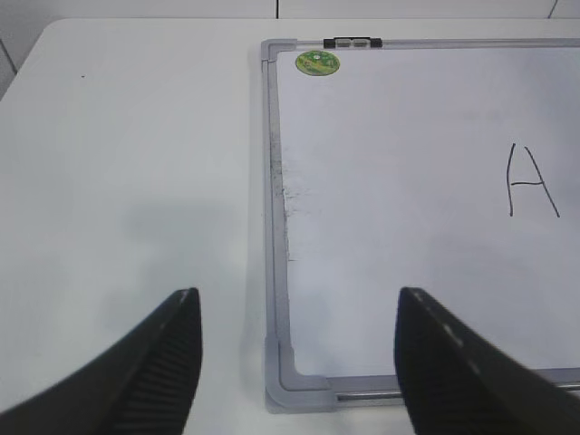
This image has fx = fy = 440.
### Which is farther out, point [152, 302] or point [472, 333]?
Point [152, 302]

### Camera distance of point [155, 233]?
37.9 cm

### Depth-wise, how much farther is point [464, 30] than point [389, 269]?
22.5 cm

### How far is point [357, 236] from where the picture was taken?
37.5 cm

### From the camera, how far is point [110, 231]?
38.0 cm

